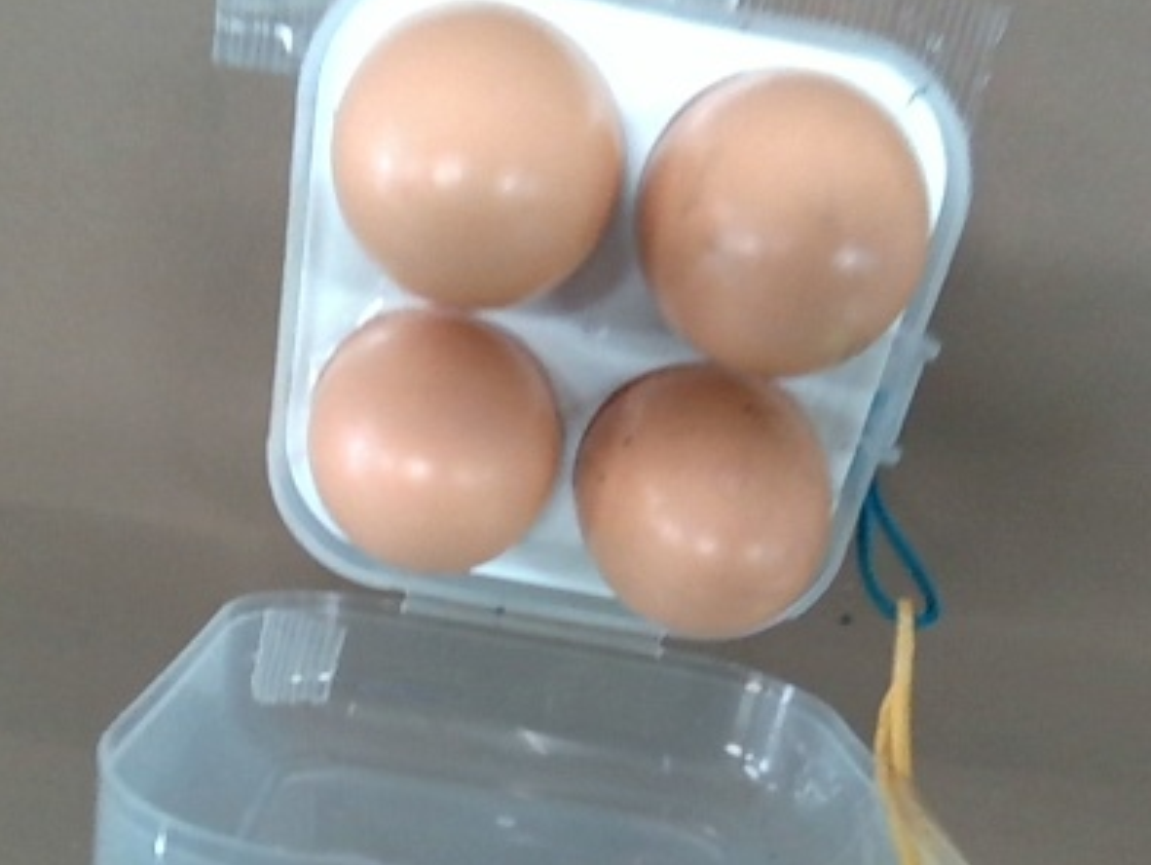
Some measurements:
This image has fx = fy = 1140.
The span of the orange-brown egg from edge to edge is 4.2 cm.
